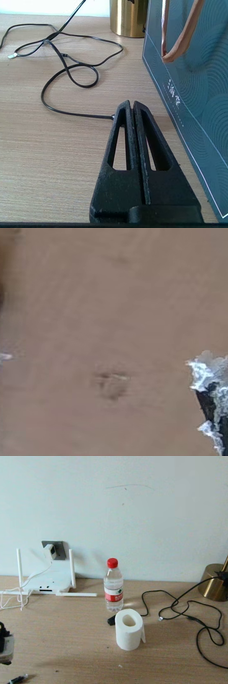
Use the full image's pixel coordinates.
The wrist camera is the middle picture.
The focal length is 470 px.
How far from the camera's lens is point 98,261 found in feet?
0.532

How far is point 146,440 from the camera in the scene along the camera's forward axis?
184 millimetres

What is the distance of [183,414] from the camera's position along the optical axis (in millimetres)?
185

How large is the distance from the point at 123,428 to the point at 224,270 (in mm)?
64

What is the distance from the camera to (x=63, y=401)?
172 mm

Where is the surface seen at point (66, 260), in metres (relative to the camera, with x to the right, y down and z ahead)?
(-0.016, -0.027, 0.159)

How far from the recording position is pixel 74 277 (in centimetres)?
16.2

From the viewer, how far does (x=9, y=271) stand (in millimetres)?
156

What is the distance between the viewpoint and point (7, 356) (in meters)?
0.162

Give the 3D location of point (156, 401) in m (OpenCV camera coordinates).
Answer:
(0.014, 0.022, 0.181)

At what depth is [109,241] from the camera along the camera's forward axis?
0.530ft

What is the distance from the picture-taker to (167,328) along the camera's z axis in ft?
0.573

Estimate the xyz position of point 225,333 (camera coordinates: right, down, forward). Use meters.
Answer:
(0.037, -0.002, 0.180)

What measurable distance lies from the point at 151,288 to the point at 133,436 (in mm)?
55

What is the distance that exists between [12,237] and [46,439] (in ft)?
0.244
